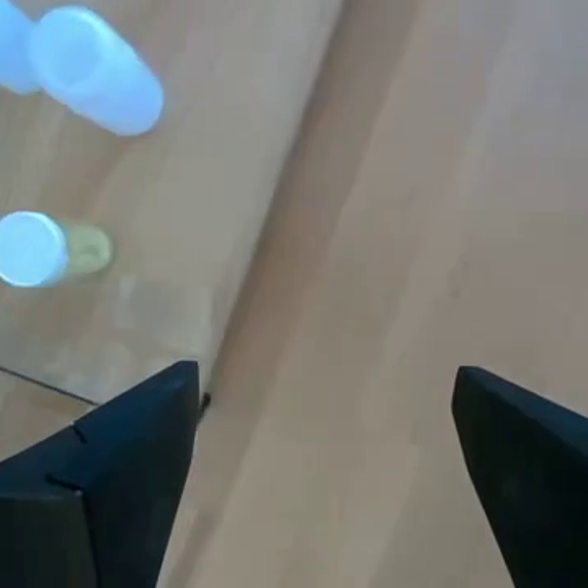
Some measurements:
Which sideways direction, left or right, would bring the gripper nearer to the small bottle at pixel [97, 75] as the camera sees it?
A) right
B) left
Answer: B) left
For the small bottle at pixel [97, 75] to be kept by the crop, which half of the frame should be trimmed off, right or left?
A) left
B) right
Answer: B) right
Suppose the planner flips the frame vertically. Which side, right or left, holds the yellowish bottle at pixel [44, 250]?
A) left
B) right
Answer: A) left
